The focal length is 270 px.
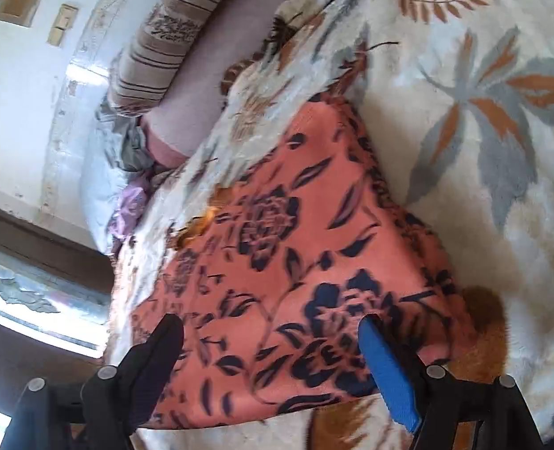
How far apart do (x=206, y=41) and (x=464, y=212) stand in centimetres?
64.9

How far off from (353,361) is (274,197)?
6.17 inches

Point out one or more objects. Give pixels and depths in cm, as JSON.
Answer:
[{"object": "blanket", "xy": [485, 151], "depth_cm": 11.9}]

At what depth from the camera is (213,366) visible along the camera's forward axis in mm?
197

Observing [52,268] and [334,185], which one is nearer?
[334,185]

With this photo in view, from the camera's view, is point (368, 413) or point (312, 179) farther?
point (312, 179)

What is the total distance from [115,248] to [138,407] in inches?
39.82

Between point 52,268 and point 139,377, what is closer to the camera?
point 139,377

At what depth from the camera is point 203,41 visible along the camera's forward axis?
52.9cm

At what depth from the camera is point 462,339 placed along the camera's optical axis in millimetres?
90

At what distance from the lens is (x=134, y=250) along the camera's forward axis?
2.729 ft

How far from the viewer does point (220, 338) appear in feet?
0.687

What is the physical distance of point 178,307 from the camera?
315 millimetres

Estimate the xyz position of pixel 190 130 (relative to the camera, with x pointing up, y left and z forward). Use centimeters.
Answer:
(25.7, 23.0, 67.3)

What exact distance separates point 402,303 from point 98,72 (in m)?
1.113

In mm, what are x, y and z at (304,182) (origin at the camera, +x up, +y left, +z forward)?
(33, -21, 212)

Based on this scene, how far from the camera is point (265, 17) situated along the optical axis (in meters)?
0.483

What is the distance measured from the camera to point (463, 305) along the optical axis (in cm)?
10.0
